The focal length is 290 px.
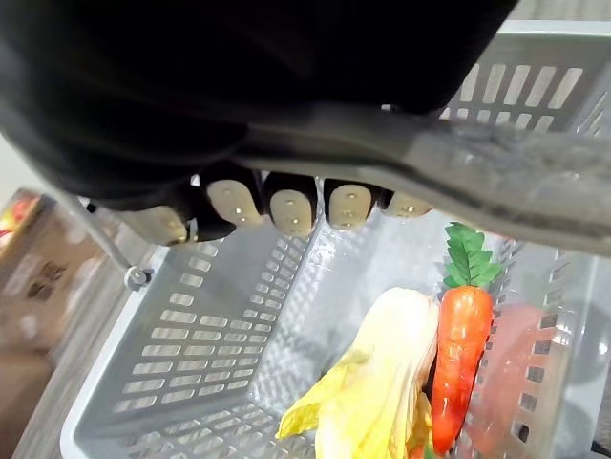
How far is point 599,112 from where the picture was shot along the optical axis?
0.190 meters

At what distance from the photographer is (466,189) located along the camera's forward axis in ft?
0.203

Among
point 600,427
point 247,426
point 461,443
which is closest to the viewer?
point 600,427

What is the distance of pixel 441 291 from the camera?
285mm

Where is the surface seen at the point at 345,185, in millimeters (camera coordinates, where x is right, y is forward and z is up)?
(13, 78, 15)

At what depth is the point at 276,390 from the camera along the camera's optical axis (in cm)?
33.5

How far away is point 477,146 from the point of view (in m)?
0.060

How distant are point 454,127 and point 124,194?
0.077 m

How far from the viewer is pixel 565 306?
134 mm

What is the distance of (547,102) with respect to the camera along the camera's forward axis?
8.47 inches

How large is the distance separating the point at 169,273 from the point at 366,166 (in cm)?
19.8

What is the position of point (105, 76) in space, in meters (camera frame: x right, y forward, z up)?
(-0.032, 0.048, 0.027)

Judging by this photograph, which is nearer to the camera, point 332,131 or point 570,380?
point 332,131

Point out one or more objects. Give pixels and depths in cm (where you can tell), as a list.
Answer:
- yellow leafy vegetable [378,392]
- carrot [458,353]
- handle [495,158]: 5.9 cm

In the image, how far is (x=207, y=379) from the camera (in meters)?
0.280

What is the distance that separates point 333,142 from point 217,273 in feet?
0.744

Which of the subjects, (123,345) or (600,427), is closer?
(600,427)

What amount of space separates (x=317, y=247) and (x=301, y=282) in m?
0.053
